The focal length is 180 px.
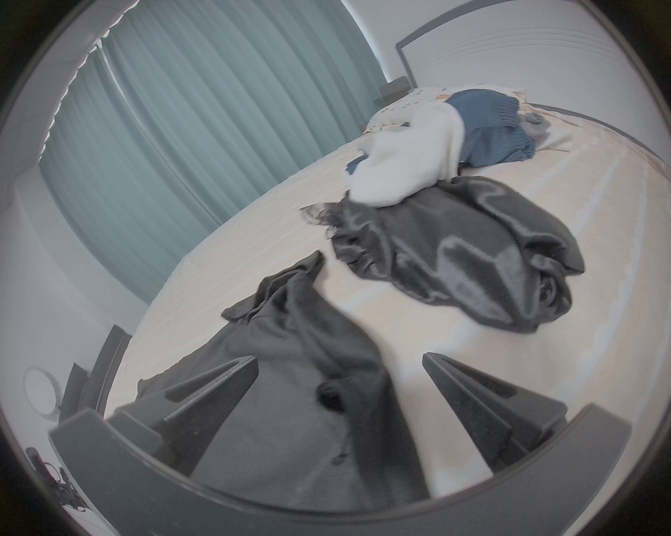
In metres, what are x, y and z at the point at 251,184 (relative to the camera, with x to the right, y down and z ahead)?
(-0.632, -0.627, 1.218)

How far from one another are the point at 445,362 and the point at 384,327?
64 mm

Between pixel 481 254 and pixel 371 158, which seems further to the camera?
pixel 371 158

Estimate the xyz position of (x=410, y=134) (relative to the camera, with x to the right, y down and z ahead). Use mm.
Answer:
(78, -138, 153)

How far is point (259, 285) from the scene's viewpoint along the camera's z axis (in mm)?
200

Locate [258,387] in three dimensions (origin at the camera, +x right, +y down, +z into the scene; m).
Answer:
(-0.071, 0.110, 0.140)

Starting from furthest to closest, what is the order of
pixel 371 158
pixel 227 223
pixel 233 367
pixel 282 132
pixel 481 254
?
pixel 282 132, pixel 227 223, pixel 371 158, pixel 481 254, pixel 233 367

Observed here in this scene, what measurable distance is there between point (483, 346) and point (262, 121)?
149.0 cm

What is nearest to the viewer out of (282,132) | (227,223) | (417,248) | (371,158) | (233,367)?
(233,367)

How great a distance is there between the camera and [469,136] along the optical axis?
159 millimetres

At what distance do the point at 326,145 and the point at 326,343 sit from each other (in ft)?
4.615

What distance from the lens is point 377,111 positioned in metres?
1.102

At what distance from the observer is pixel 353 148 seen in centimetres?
68.3

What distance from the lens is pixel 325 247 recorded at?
251 millimetres

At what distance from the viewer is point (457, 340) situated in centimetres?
10.4

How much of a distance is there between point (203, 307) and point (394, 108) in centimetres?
100.1

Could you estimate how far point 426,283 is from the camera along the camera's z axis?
5.07 inches

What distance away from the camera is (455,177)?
0.149 metres

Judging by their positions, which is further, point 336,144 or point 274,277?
point 336,144

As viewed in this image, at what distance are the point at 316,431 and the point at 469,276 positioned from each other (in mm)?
146

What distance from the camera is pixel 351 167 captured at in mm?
246

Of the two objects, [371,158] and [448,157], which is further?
[371,158]

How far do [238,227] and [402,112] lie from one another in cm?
79.4
